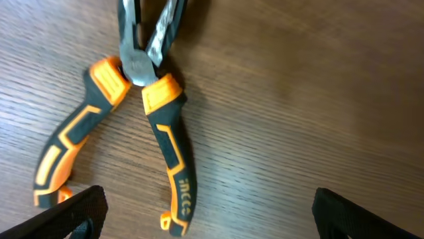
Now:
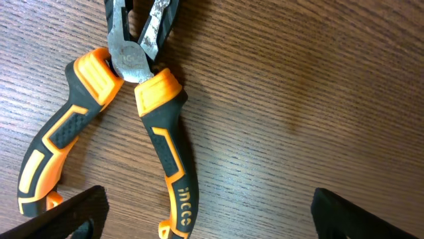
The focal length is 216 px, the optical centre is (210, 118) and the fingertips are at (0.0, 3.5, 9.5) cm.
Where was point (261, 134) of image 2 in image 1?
[252, 132]
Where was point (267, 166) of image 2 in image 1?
[257, 161]
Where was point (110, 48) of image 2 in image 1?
[122, 56]
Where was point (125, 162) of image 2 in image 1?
[130, 158]
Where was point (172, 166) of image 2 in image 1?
[174, 159]
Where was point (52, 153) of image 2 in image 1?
[67, 148]
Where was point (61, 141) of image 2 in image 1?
[76, 137]
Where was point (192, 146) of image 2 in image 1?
[190, 143]
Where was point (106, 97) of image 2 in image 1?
[117, 98]
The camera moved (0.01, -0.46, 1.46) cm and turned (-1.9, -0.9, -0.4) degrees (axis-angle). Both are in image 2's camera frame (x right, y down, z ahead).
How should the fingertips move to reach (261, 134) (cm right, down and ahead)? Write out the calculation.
Same point in image 1: (252, 132)
Lens distortion: small
Corrected for the turn = (252, 132) rotated by (1.9, 0.9, 0.4) degrees = (255, 125)
Disparity in y = 125 - 134 = -9 px, too small to triangulate
Depth ≈ 11.5 cm
Right of the camera = (x - centre x) * depth / focal length = (261 - 210) * 11.5 / 216 = 2.7 cm
Down from the camera = (y - centre y) * depth / focal length = (134 - 118) * 11.5 / 216 = 0.9 cm
Offset = (right, down, depth) - fingertips = (2.7, 0.9, 11.5) - (0.0, 3.5, 9.5) = (2.7, -2.6, 2.0) cm
Would closing now pinch that exact spot? no
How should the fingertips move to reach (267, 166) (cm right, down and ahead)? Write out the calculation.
Same point in image 1: (257, 161)
Lens distortion: small
Corrected for the turn = (257, 161) rotated by (1.9, 0.9, 0.4) degrees = (260, 154)
Disparity in y = 154 - 166 = -12 px
Pixels from centre = 154 - 118 = 36 px
Depth = (focal length * move down - pixels from centre * move ahead) / disparity = (216 * (-0.46) - 36 * 1.46) / (-12) = (-99.36 - 52.56) / (-12) = -151.92 / (-12) = 12.7 cm
Right of the camera = (x - centre x) * depth / focal length = (267 - 210) * 12.7 / 216 = 3.4 cm
Down from the camera = (y - centre y) * depth / focal length = (166 - 118) * 12.7 / 216 = 2.8 cm
Offset = (right, down, depth) - fingertips = (3.4, 2.8, 12.7) - (0.0, 3.5, 9.5) = (3.4, -0.7, 3.2) cm
Would closing now pinch that exact spot? no
